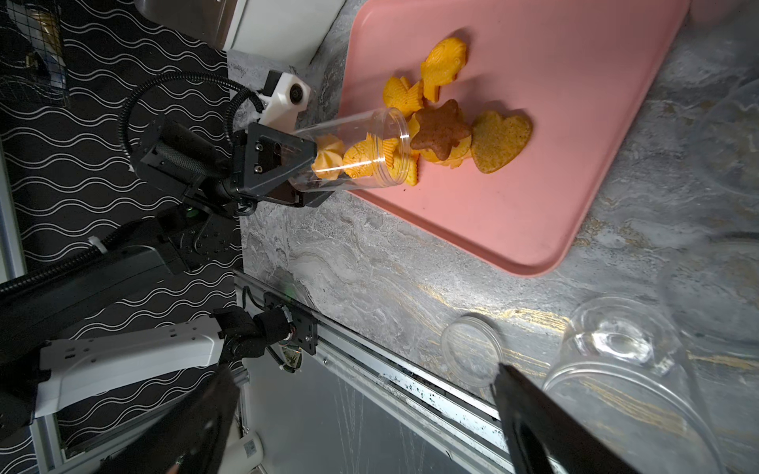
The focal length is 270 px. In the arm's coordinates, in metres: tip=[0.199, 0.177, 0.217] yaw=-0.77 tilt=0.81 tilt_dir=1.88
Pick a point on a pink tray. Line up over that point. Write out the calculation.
Pink tray: pixel (565, 60)
Going straight down, the gripper lands at: (518, 273)
Error right in the image ≈ 0.022 m
Error up in the image ≈ 0.164 m
Image right, in the arm's axes = (cos(yaw), sin(yaw)) = (cos(-0.77), sin(-0.77)) = (0.718, -0.696)
Image up, in the arm's axes = (-sin(yaw), cos(yaw)) = (0.696, 0.718)
Move = error right · image right + error up · image up = 0.022 · (0.718, -0.696) + 0.164 · (0.696, 0.718) = (0.130, 0.102) m
Target = tip + move = (0.199, 0.177) + (0.130, 0.102) = (0.329, 0.279) m
Length of the move = √(0.130² + 0.102²) = 0.165 m
Lined up already (within 0.02 m)? 0.165 ≥ 0.02, so no
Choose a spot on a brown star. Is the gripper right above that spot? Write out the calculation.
Brown star: pixel (444, 127)
Going straight down, the gripper lands at: (518, 273)
Error right in the image ≈ -0.059 m
Error up in the image ≈ 0.123 m
Image right, in the arm's axes = (cos(yaw), sin(yaw)) = (cos(-0.77), sin(-0.77)) = (0.718, -0.696)
Image up, in the arm's axes = (-sin(yaw), cos(yaw)) = (0.696, 0.718)
Move = error right · image right + error up · image up = -0.059 · (0.718, -0.696) + 0.123 · (0.696, 0.718) = (0.043, 0.129) m
Target = tip + move = (0.199, 0.177) + (0.043, 0.129) = (0.242, 0.306) m
Length of the move = √(0.043² + 0.129²) = 0.136 m
Lined up (within 0.02 m)? 0.136 ≥ 0.02, so no
